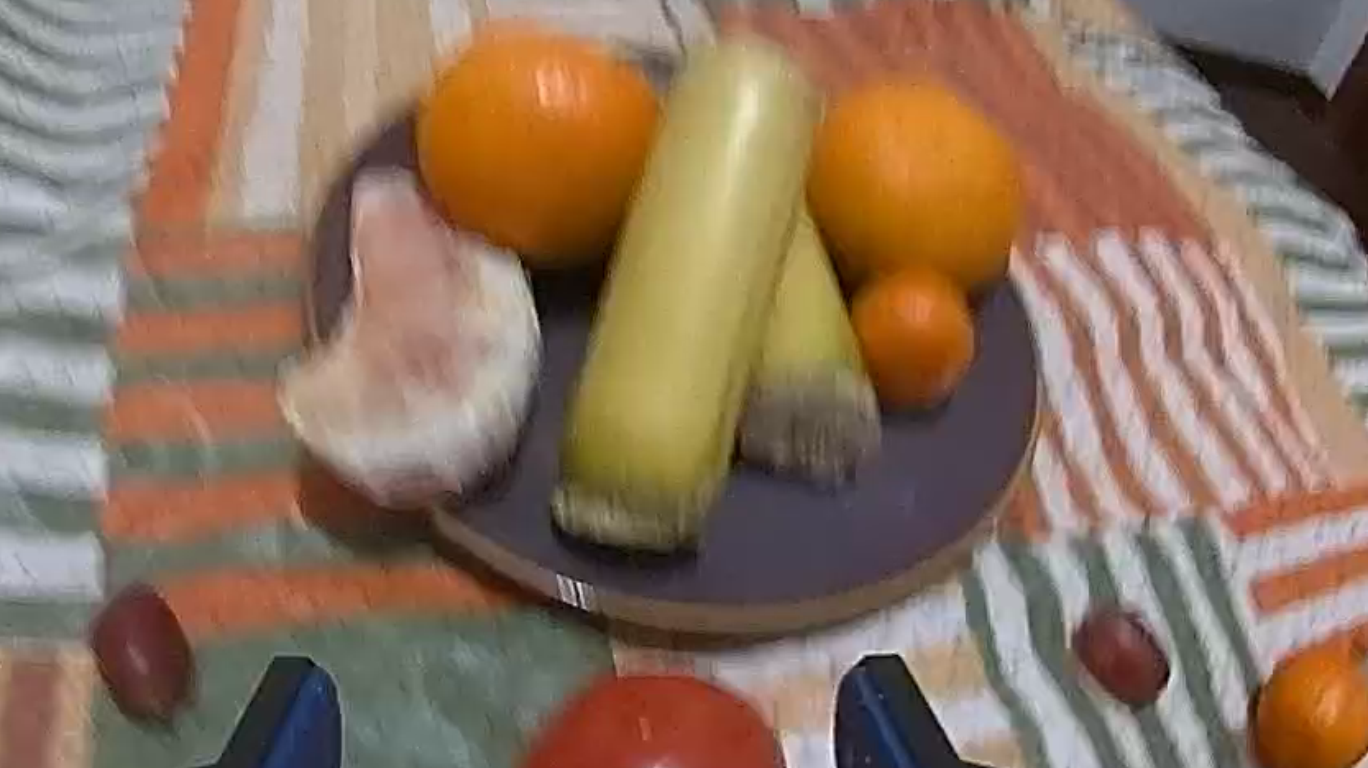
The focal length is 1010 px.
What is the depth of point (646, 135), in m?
0.232
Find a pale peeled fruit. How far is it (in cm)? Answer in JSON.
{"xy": [414, 368], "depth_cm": 20.7}
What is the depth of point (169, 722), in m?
0.181
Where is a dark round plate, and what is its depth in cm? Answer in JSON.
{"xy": [920, 496], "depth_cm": 23.3}
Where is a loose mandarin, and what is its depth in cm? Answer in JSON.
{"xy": [1314, 713], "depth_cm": 20.3}
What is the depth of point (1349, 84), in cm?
164.7
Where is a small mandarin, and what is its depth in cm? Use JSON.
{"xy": [912, 335], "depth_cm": 23.8}
